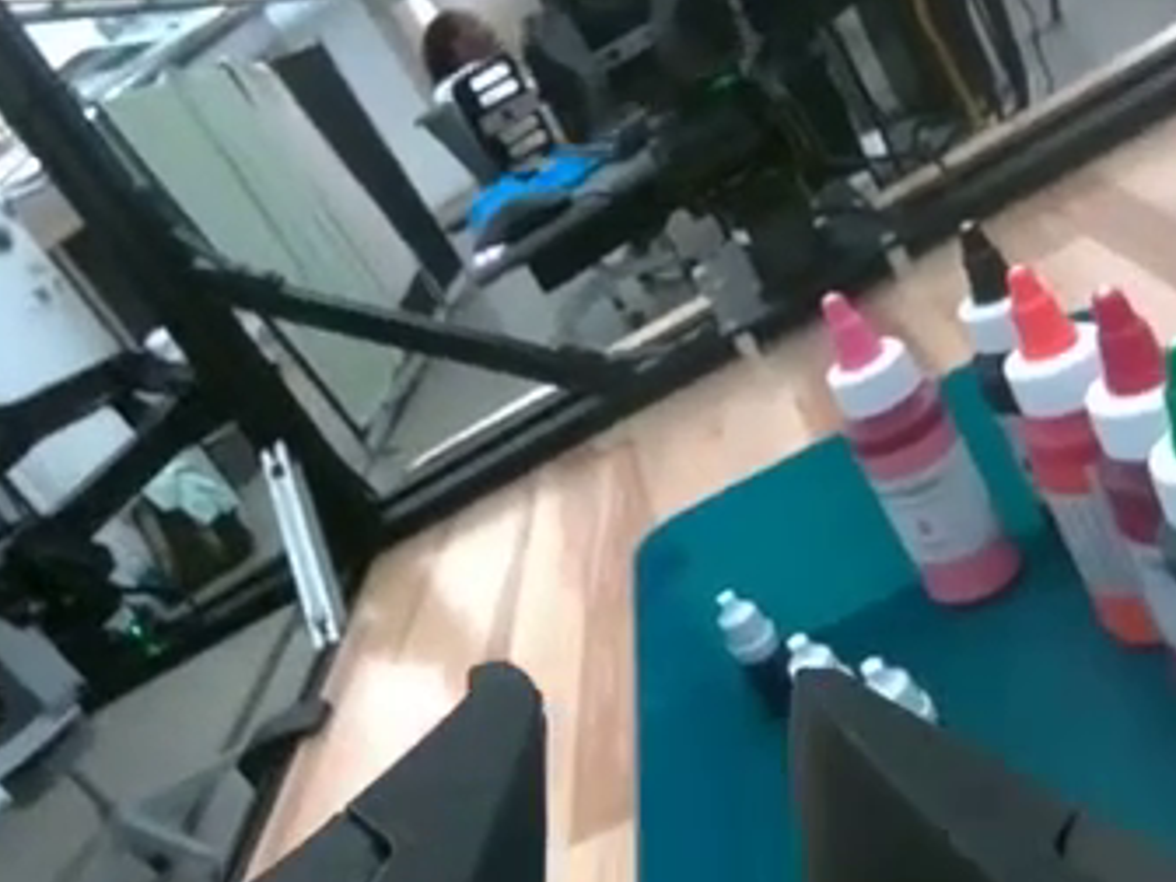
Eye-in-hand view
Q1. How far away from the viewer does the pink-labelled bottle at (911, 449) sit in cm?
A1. About 38 cm

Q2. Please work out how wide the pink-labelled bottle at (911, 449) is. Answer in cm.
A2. About 3 cm

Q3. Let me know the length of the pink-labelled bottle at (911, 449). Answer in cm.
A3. About 12 cm

